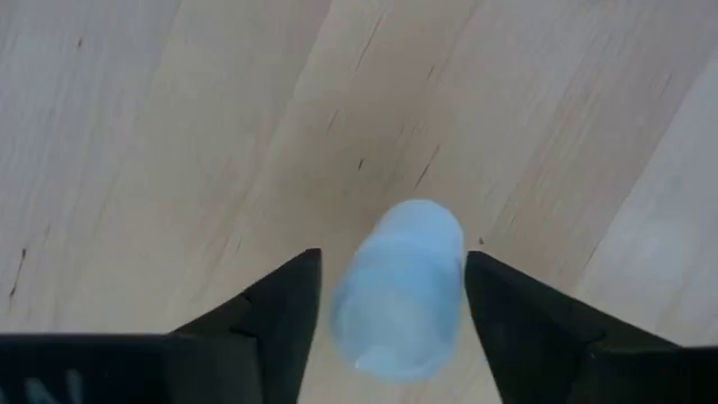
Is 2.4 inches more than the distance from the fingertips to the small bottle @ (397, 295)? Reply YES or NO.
YES.
